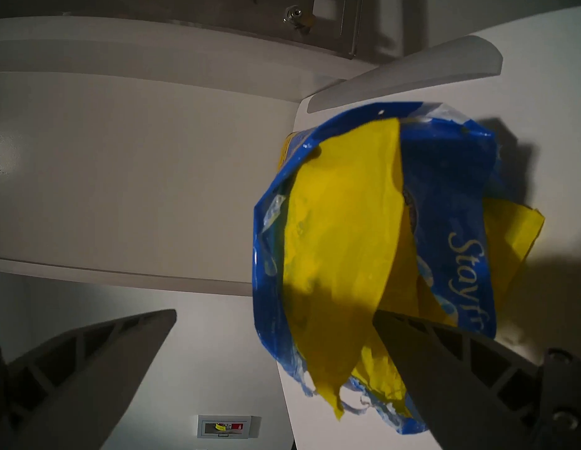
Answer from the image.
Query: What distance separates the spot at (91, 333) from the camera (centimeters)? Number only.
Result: 7.4
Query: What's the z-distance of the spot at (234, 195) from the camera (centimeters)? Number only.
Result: 68.3
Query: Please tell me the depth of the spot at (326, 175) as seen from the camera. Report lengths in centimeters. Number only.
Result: 10.6
